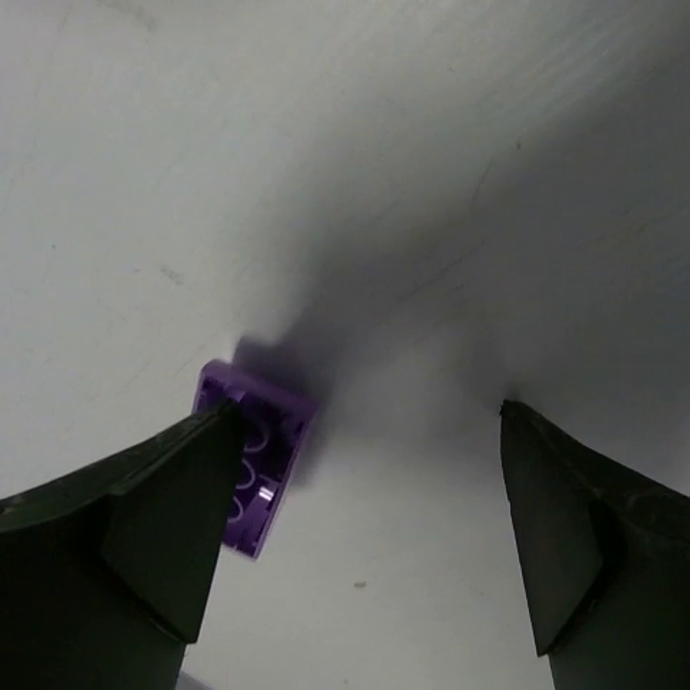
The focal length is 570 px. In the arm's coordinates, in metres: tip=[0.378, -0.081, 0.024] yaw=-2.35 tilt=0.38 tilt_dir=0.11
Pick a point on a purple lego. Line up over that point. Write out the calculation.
Purple lego: at (278, 416)
Where the gripper would land: (383, 385)
Offset right in the picture ≈ -0.026 m
Offset up in the picture ≈ -0.005 m
Picture right, in the arm's axes = (cos(yaw), sin(yaw)) = (cos(-2.35), sin(-2.35)) = (-0.703, -0.711)
Picture up, in the arm's axes = (-sin(yaw), cos(yaw)) = (0.711, -0.703)
Move = offset right × picture right + offset up × picture up = -0.026 × (-0.703, -0.711) + (-0.005) × (0.711, -0.703) = (0.015, 0.022) m
Goal = tip + move = (0.378, -0.081) + (0.015, 0.022) = (0.393, -0.059) m
Distance to move = √(0.015² + 0.022²) = 0.027 m
Lined up to begin with (within 0.02 m)? 0.027 ≥ 0.02, so no
